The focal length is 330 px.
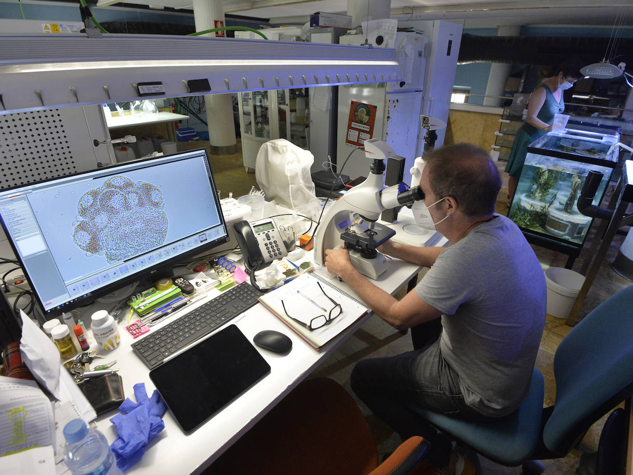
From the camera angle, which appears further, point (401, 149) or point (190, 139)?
point (190, 139)

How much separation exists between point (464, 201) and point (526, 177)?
7.29ft

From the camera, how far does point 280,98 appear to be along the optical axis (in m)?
4.11

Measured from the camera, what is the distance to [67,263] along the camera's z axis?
1008 mm

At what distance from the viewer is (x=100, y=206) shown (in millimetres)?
1059

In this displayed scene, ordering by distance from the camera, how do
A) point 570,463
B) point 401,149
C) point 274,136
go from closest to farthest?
1. point 570,463
2. point 401,149
3. point 274,136

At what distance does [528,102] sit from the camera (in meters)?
3.44

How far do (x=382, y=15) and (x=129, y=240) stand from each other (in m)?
3.22

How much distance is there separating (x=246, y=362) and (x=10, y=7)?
740 cm

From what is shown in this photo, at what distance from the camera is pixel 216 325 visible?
3.71 ft

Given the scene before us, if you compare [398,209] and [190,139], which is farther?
[190,139]

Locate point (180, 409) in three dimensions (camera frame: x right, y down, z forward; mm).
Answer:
(-345, 438, 862)

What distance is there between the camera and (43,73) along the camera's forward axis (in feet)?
2.36

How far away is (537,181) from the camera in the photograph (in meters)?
2.73

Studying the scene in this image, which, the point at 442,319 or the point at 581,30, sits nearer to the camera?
the point at 442,319

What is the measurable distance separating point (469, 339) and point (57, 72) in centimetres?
129

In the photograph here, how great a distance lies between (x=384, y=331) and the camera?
2.20 m

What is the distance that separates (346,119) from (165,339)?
2.90 meters

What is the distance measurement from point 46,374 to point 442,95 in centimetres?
377

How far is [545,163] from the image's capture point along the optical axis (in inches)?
103

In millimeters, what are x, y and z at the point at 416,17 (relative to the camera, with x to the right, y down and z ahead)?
(1732, -3788, 5698)

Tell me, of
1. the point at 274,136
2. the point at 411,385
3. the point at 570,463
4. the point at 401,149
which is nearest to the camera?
the point at 411,385

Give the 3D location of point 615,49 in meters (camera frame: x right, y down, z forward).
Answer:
(4.31, -2.71, 4.67)
